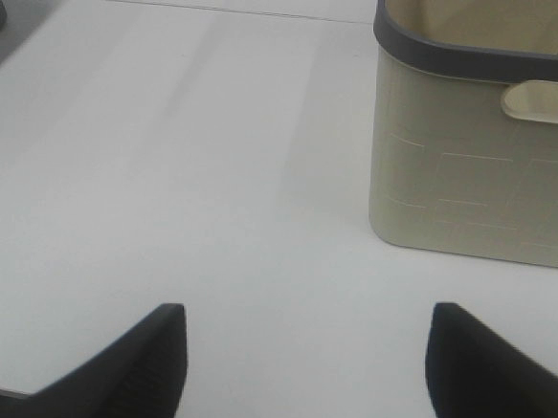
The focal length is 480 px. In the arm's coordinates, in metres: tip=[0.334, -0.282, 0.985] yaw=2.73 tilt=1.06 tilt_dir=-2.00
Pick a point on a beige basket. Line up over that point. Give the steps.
Beige basket: pixel (479, 181)
Spot straight below the gripper: below the picture
Gap right in the picture ≈ 0.132 m
Gap up in the picture ≈ 0.183 m
Picture right, in the arm's axes = (cos(yaw), sin(yaw)) = (cos(2.73), sin(2.73)) = (-0.916, 0.400)
Picture up, in the arm's axes = (-sin(yaw), cos(yaw)) = (-0.400, -0.916)
Move = gap right × picture right + gap up × picture up = 0.132 × (-0.916, 0.400) + 0.183 × (-0.400, -0.916) = (-0.194, -0.115) m
New position = tip + move = (0.334, -0.282) + (-0.194, -0.115) = (0.140, -0.397) m
Length of the move = √((-0.194)² + (-0.115)²) = 0.226 m
Lined up before the move (within 0.02 m)? 0.226 ≥ 0.02, so no
